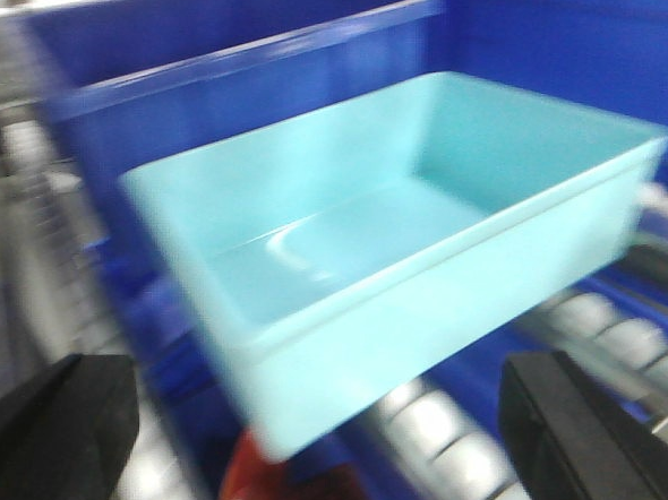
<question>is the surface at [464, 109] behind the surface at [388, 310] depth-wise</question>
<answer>Yes</answer>
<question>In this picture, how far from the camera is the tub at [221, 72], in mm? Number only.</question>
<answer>440</answer>
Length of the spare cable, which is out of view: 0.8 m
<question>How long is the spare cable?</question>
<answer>0.8 m</answer>
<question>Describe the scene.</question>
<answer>An open, pale turquoise container sits tilted in the frame, and it looks empty. Dark blue walls or panels stand behind it, with rows of rounded, whitish shapes around it and something red below. Two dark gripper fingers show at the bottom corners, and the picture is blurry.</answer>
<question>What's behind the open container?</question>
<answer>Dark blue walls or panels</answer>
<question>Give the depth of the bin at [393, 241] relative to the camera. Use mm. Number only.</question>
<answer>486</answer>
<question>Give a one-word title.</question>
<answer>Container</answer>
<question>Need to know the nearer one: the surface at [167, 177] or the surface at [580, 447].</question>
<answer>surface at [580, 447]</answer>
